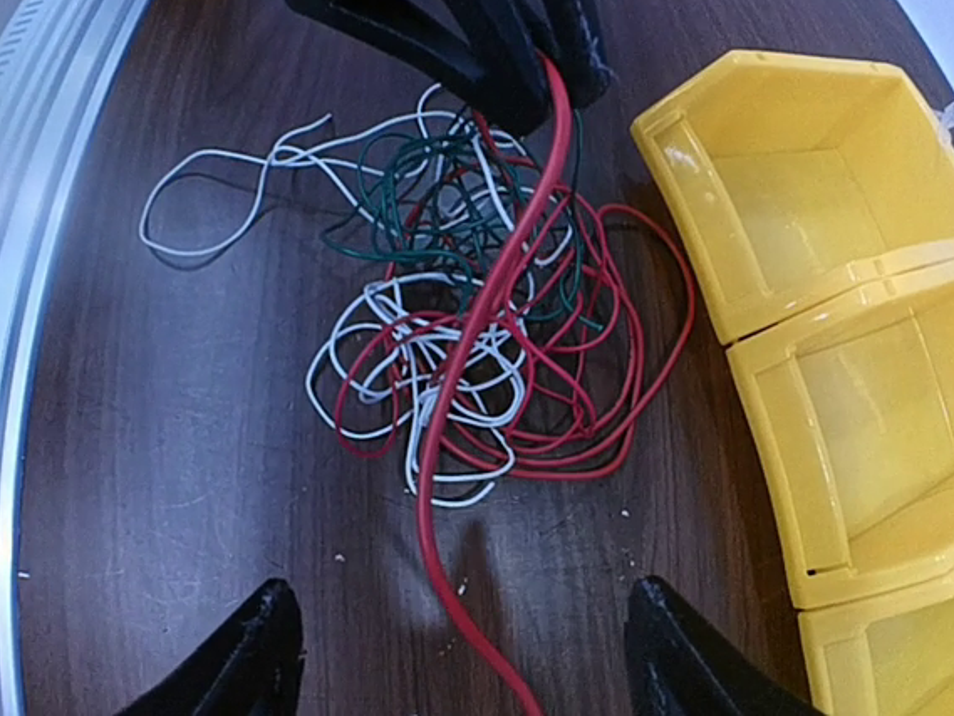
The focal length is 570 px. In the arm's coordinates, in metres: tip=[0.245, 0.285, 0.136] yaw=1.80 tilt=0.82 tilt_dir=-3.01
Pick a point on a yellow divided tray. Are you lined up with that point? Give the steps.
Yellow divided tray: at (808, 175)
Where the gripper would land, going straight down: (428, 575)
Gap right in the picture ~ 0.231 m
Gap up in the picture ~ 0.205 m
Picture right, in the arm's axes = (cos(yaw), sin(yaw)) = (cos(1.80), sin(1.80)) = (-0.227, 0.974)
Picture up, in the arm's axes = (-sin(yaw), cos(yaw)) = (-0.974, -0.227)
Move = gap right * picture right + gap up * picture up = 0.231 * (-0.227, 0.974) + 0.205 * (-0.974, -0.227) = (-0.252, 0.178) m
Goal = tip + move = (0.245, 0.285) + (-0.252, 0.178) = (-0.007, 0.463) m
Length of the move = sqrt((-0.252)**2 + 0.178**2) = 0.309 m
Lined up (within 0.02 m)? 0.309 >= 0.02, so no
